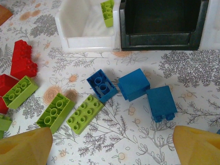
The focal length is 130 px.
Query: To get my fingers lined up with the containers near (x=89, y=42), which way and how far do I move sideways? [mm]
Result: I'd say 40 mm left.
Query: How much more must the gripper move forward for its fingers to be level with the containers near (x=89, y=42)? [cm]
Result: 18.8 cm from the fingertips.
